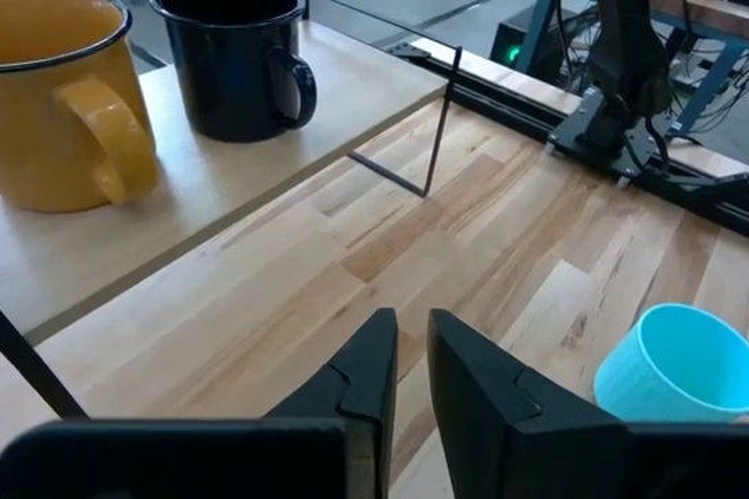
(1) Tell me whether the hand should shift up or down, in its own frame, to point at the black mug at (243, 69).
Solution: up
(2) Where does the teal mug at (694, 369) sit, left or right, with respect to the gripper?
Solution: right
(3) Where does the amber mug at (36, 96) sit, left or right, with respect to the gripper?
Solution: left
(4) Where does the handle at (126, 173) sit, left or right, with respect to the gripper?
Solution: left
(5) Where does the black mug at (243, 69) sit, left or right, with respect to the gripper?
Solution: left
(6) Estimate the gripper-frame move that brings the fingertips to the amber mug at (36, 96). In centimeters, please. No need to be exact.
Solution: left by 18, up by 5, forward by 13
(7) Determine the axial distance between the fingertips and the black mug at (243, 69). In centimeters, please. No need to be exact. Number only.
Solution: 23
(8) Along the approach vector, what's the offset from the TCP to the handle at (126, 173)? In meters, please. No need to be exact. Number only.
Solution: 0.14
